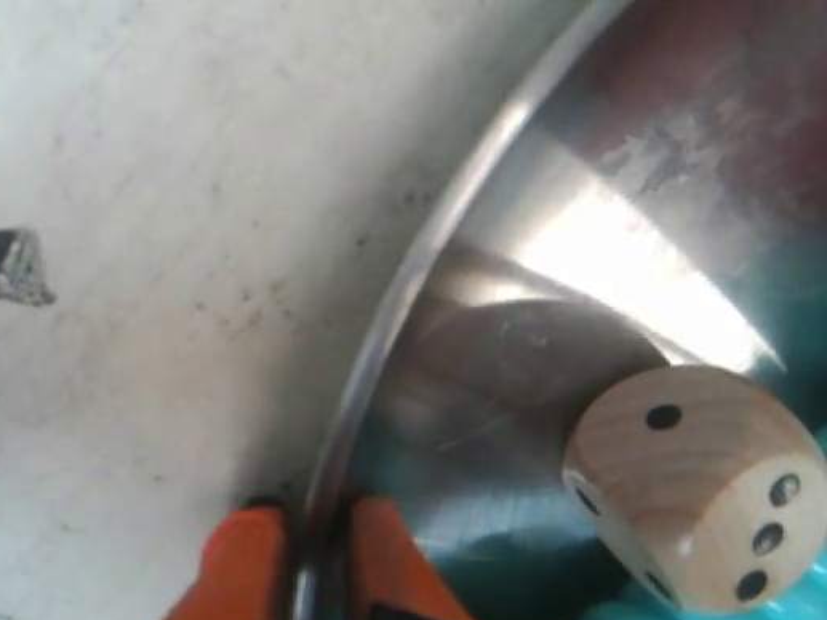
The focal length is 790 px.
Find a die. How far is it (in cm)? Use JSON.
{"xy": [698, 488], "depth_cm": 10.2}
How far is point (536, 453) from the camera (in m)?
0.120
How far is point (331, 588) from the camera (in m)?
0.115
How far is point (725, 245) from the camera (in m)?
0.115
